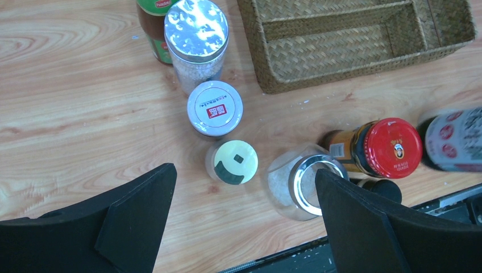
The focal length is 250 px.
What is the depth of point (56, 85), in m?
0.329
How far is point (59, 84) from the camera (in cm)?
33.0
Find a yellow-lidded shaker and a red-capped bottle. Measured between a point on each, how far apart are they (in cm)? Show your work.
Yellow-lidded shaker: at (232, 162), depth ≈ 25.6 cm
Red-capped bottle: at (386, 148), depth ≈ 25.6 cm
Offset across the image ≈ 16.2 cm
Depth offset = 25.6 − 25.6 = 0.0 cm
Distance = √(offset across the image² + depth offset²) = √(16.2² + 0.0²) = 16.2 cm
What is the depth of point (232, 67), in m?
0.374
